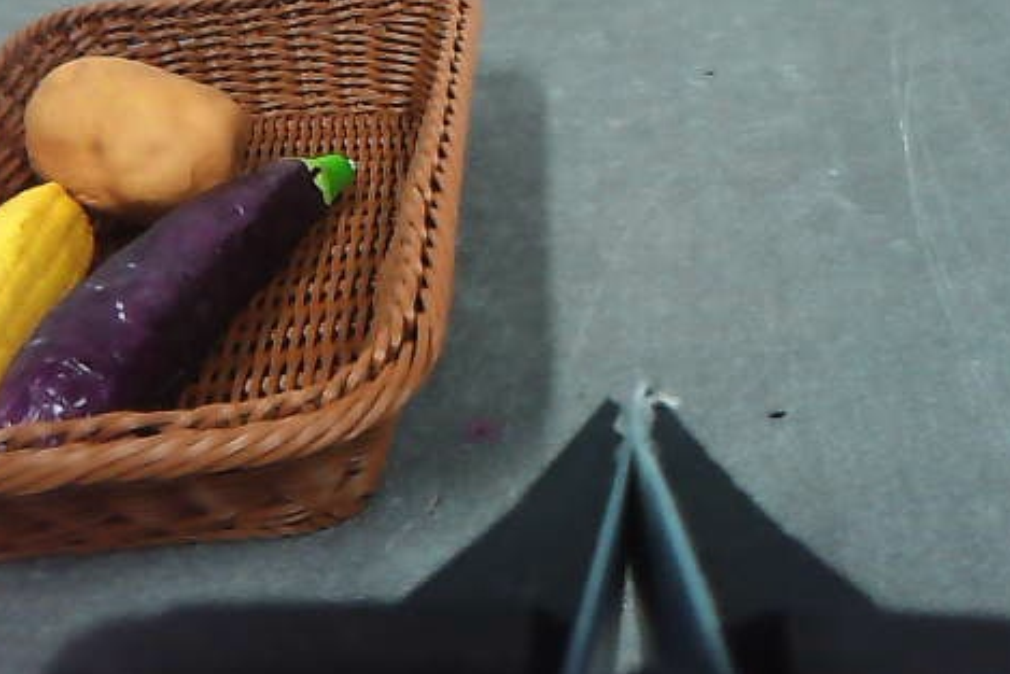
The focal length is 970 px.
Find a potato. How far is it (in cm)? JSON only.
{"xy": [136, 138], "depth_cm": 32.9}
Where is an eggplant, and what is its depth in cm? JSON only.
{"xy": [125, 339], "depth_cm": 26.3}
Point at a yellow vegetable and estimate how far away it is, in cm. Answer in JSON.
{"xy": [20, 257], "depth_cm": 29.6}
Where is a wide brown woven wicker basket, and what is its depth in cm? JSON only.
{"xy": [356, 65], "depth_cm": 45.0}
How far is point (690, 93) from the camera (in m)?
0.48
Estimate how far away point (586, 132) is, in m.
0.45
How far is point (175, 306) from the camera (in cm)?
27.9
